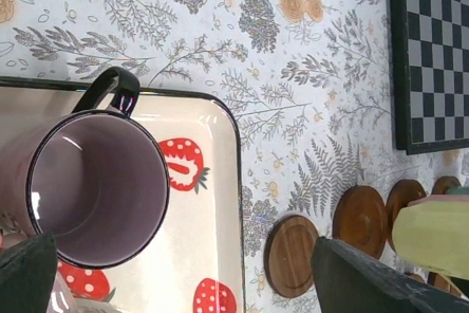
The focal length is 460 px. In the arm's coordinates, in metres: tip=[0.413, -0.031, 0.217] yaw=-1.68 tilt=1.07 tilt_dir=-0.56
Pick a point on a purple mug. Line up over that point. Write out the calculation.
Purple mug: at (95, 187)
Going straight down, the gripper lands at: (2, 226)
Error right in the picture ≈ 0.062 m
Error up in the picture ≈ 0.027 m
Picture right, in the arm's axes = (cos(yaw), sin(yaw)) = (cos(-1.68), sin(-1.68)) = (-0.109, -0.994)
Picture up, in the arm's axes = (-sin(yaw), cos(yaw)) = (0.994, -0.109)
Move = error right * picture right + error up * picture up = 0.062 * (-0.109, -0.994) + 0.027 * (0.994, -0.109) = (0.020, -0.065) m
Target = tip + move = (0.413, -0.031) + (0.020, -0.065) = (0.433, -0.096) m
Length of the move = sqrt(0.020^2 + (-0.065)^2) = 0.068 m
Lined up before the move (within 0.02 m)? 0.068 >= 0.02, so no
